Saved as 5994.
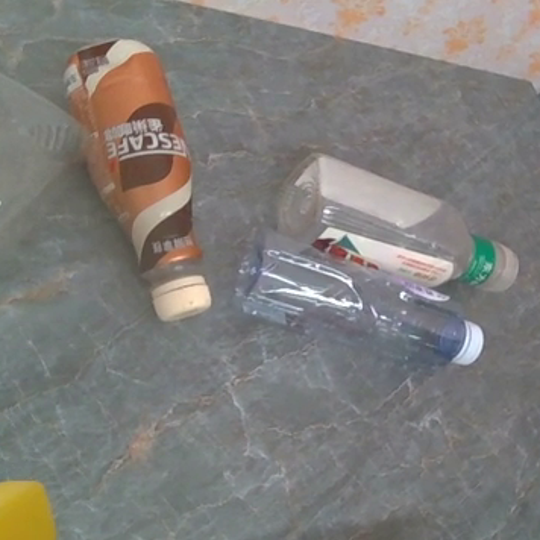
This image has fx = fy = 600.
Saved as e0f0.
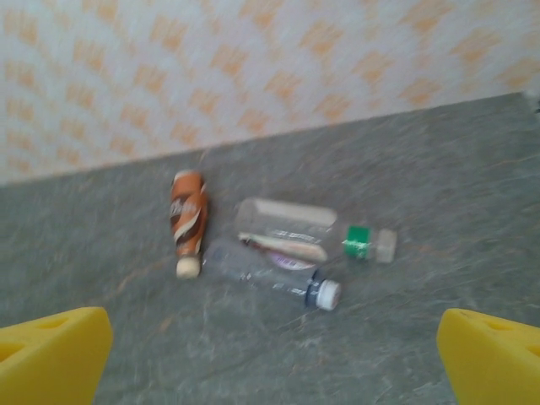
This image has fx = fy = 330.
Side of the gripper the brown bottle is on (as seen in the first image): left
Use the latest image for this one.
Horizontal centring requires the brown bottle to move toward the right.
